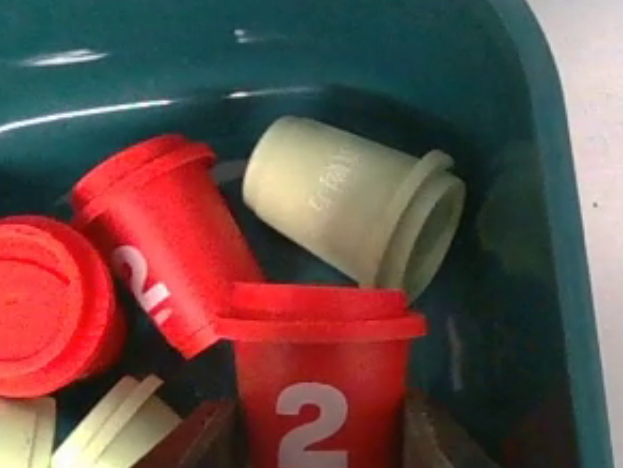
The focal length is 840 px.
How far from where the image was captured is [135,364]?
0.20 m

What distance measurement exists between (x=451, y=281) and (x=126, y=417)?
0.265 feet

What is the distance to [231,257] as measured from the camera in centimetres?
18.5

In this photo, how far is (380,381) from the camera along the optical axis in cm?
13.5

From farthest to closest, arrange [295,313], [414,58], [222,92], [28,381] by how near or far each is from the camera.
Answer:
1. [222,92]
2. [414,58]
3. [28,381]
4. [295,313]

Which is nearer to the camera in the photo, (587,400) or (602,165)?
(587,400)

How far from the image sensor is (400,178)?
0.581ft

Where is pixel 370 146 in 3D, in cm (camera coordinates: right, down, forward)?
(1.3, -1.9, 18.6)

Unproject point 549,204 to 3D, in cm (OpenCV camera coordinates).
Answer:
(4.0, -0.5, 14.0)

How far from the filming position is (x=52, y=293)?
0.543ft

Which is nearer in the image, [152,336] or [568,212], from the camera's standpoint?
[568,212]

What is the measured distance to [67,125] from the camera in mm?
214

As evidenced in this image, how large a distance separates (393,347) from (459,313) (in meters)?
0.06

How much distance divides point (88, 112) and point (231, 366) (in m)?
0.07

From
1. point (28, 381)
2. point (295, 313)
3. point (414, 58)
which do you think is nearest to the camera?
point (295, 313)

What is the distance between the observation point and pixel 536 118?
0.14 m

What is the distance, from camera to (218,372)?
0.652 feet

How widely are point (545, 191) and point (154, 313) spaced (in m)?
0.09

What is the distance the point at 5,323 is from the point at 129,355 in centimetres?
3.8

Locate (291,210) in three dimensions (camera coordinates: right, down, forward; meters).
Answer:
(-0.004, -0.005, 0.184)

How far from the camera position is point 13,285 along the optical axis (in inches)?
6.55

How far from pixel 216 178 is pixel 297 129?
3.0 centimetres

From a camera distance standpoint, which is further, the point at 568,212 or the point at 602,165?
the point at 602,165
